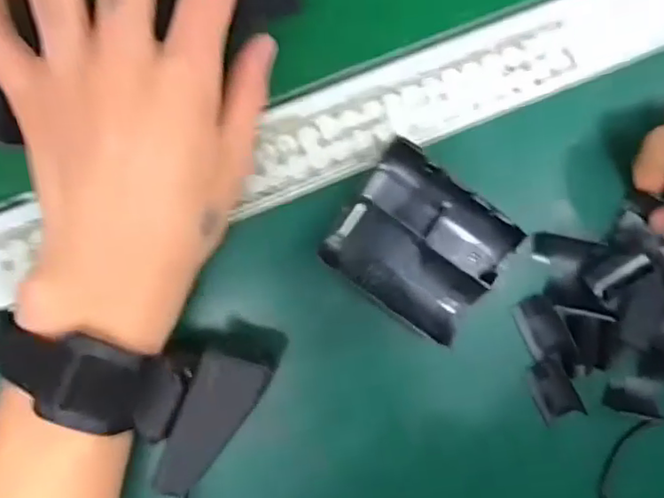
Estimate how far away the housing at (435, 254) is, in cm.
29.2
